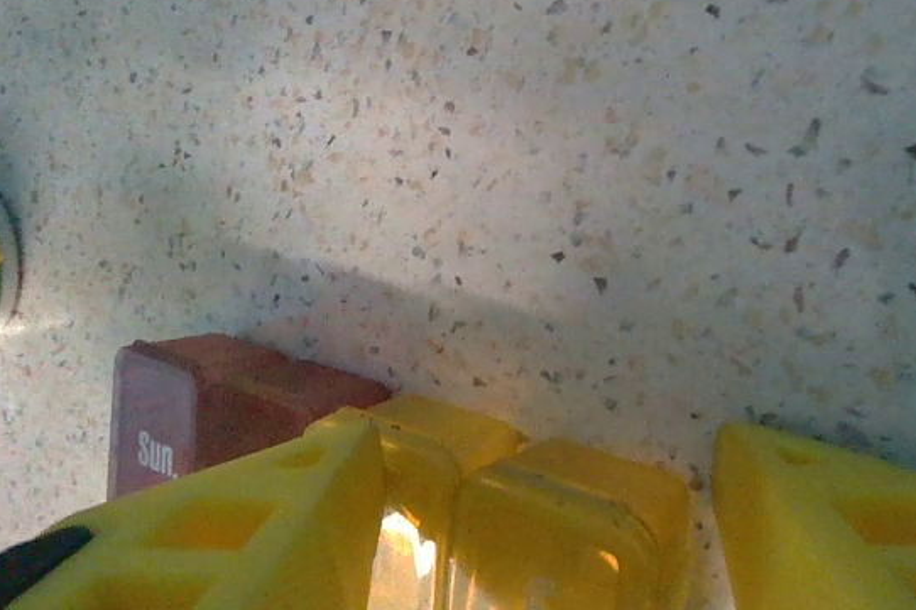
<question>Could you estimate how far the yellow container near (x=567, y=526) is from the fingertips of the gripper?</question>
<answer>It's 11 mm.</answer>
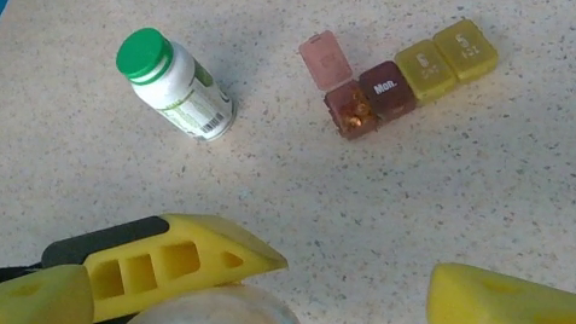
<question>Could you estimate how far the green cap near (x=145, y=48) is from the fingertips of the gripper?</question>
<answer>It's 262 mm.</answer>
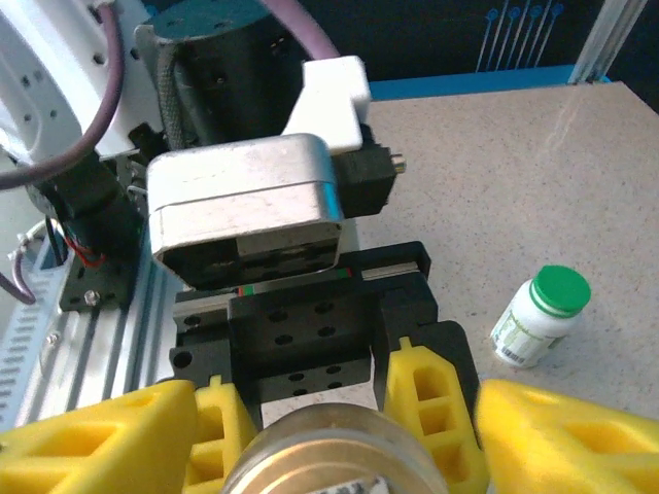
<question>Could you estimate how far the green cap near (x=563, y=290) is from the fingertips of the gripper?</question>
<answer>It's 271 mm.</answer>
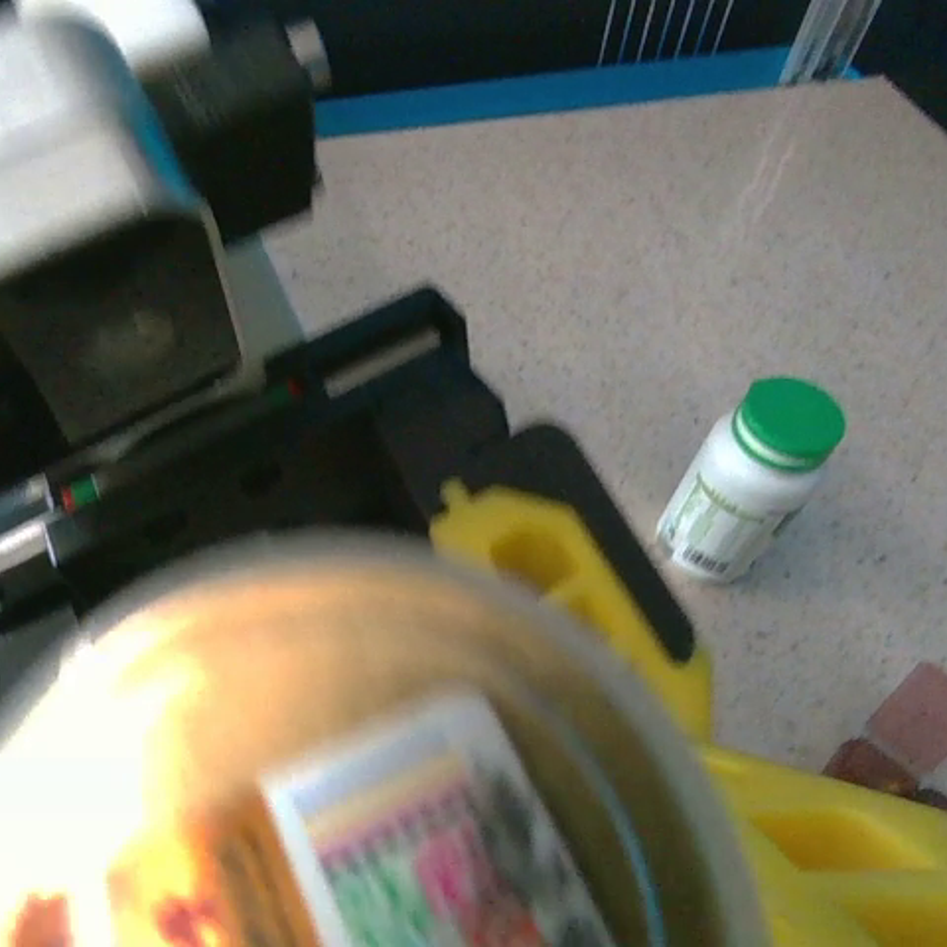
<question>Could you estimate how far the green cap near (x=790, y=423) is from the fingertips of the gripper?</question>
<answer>It's 278 mm.</answer>
